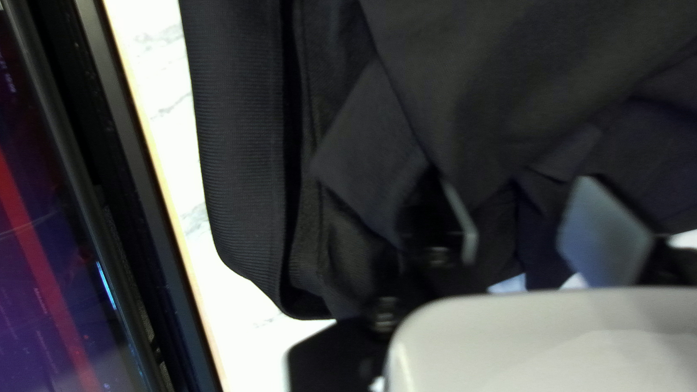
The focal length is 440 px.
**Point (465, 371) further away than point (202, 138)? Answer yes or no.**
no

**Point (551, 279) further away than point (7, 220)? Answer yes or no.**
yes

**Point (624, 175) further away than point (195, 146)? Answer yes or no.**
yes

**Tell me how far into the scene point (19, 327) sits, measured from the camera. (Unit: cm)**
The z-distance from the camera to point (19, 327) is 19.3 centimeters.

